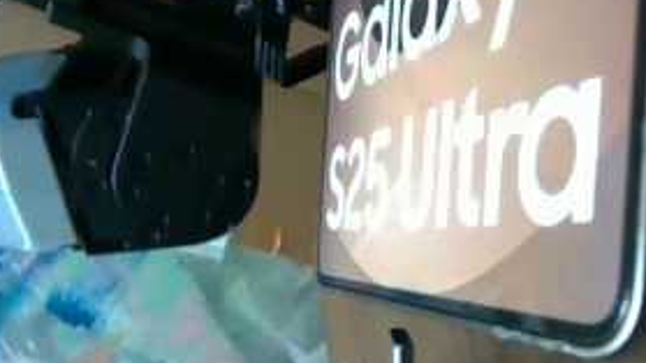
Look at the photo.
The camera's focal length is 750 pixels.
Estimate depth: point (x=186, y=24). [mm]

237 mm

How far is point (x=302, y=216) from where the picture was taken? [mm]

952 mm

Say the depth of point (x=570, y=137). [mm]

51 mm

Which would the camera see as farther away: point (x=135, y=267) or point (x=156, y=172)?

point (x=135, y=267)

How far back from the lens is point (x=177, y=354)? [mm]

1007 mm

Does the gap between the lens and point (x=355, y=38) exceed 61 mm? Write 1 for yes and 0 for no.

1

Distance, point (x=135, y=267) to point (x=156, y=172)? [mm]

761 mm

